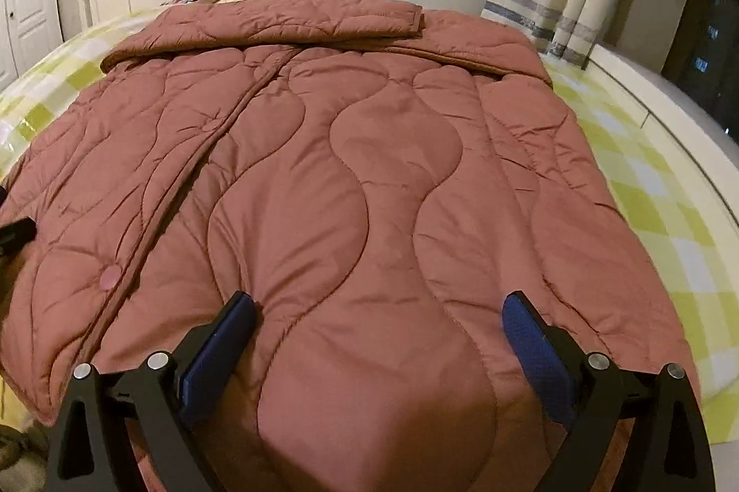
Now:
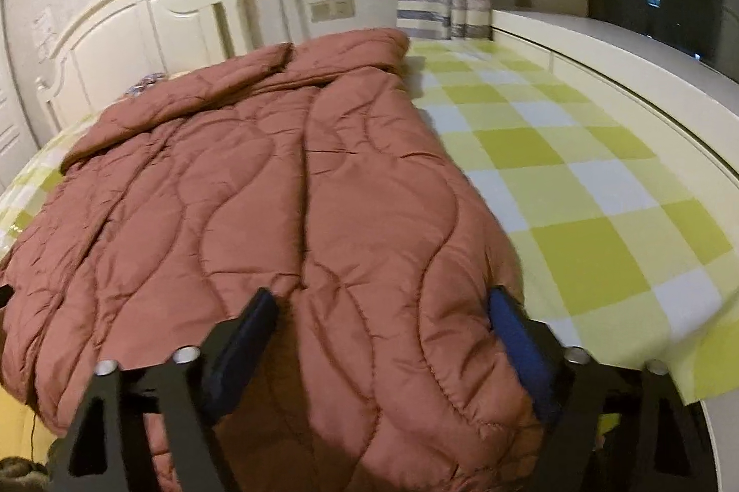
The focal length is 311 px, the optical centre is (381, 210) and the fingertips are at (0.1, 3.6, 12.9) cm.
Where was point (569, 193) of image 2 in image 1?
[673, 266]
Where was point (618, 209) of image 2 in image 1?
[698, 289]
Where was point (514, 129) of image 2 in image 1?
[635, 189]
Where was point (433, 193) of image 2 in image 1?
[636, 255]
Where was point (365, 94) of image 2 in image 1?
[553, 114]
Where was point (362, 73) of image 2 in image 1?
[538, 86]
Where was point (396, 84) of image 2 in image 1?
[572, 114]
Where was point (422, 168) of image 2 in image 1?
[616, 224]
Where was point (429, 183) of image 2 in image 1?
[629, 244]
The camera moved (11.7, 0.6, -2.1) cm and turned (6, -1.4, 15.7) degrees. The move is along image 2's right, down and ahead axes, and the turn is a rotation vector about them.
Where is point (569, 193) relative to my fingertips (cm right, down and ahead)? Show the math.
In image 1: (673, 266)
Lens distortion: too large to triangulate
Depth by eye ~ 16.9 cm
Right of the camera ~ 11.7 cm
Down from the camera ~ -1.0 cm
From the fingertips = (right, down, depth) - fingertips = (11.7, -1.0, 16.9) - (0.1, 3.6, 12.9) = (11.6, -4.6, 4.0) cm
Would closing now pinch that exact spot? no
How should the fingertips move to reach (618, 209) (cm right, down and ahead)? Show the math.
In image 1: (698, 289)
Lens distortion: too large to triangulate
Depth by eye ~ 15.2 cm
Right of the camera ~ 14.6 cm
Down from the camera ~ 0.0 cm
From the fingertips = (right, down, depth) - fingertips = (14.6, 0.0, 15.2) - (0.1, 3.6, 12.9) = (14.5, -3.6, 2.3) cm
Would closing now pinch that exact spot? no
